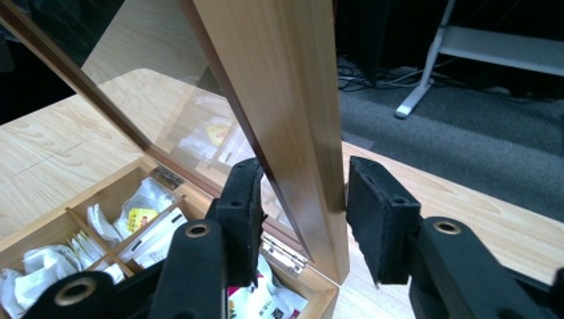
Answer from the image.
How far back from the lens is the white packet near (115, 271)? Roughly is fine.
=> 21 centimetres
